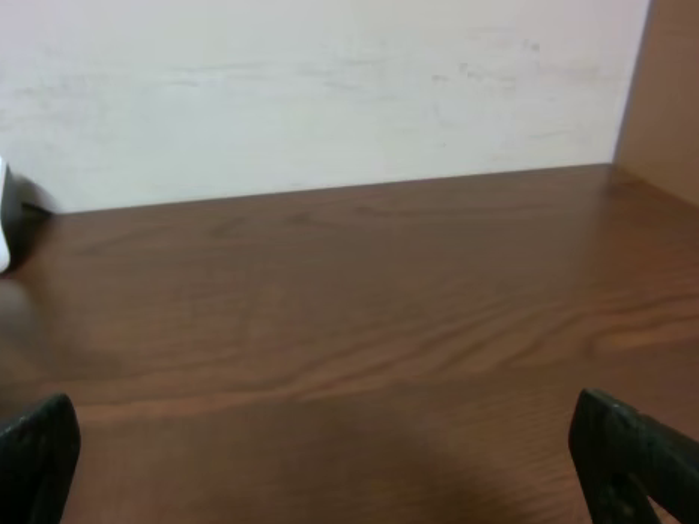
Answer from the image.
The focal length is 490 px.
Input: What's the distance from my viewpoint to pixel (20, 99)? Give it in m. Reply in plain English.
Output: Looking through the camera, pixel (20, 99) is about 0.481 metres away.
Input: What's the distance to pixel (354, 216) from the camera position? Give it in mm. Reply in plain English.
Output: Measured from the camera, pixel (354, 216) is 546 millimetres away.
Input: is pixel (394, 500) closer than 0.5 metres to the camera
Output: yes
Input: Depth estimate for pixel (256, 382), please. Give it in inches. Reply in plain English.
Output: Pixel (256, 382) lies at roughly 12.9 inches from the camera.
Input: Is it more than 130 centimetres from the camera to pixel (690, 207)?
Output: no
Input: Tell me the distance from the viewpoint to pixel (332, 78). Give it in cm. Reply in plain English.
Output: The camera sees pixel (332, 78) at a depth of 55.0 centimetres.
